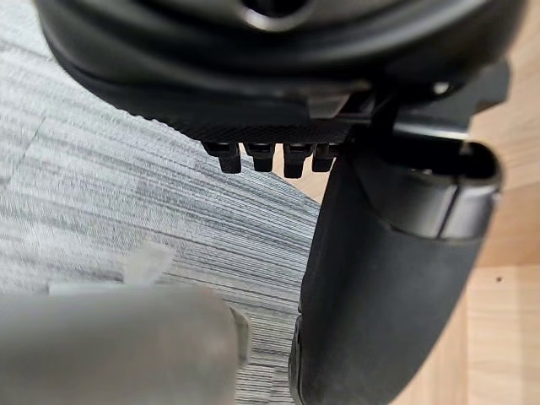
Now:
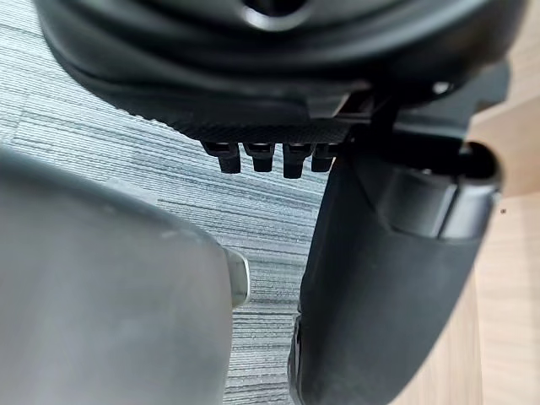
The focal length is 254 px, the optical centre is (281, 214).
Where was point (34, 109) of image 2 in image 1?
[47, 132]
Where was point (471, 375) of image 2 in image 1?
out of view
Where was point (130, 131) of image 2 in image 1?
[139, 162]
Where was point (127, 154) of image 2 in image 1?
[132, 184]
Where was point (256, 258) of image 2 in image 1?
[245, 302]
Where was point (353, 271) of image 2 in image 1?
on the gripper
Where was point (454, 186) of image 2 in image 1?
on the gripper
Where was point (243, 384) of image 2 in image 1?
out of view
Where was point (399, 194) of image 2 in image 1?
on the gripper
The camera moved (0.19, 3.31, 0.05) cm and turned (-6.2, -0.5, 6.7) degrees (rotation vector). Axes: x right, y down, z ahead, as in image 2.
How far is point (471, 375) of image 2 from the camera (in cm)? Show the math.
In image 1: out of view, so can't triangulate
Depth ≈ 58.9 cm
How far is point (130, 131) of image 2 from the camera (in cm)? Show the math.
In image 1: (139, 162)
Lens distortion: small
Corrected for the turn = (139, 162) rotated by (6.2, 0.5, -6.7) degrees = (132, 150)
Shift in y = 150 - 131 = 19 px
Pixels from centre = 150 - 214 = -64 px
Depth = (focal length · move down - pixels from centre · move ahead) / shift = (254 · 3.31 - (-64) · 0.05) / 19 = (840.74 - (-3.2)) / 19 = 843.94 / 19 = 44.4 cm
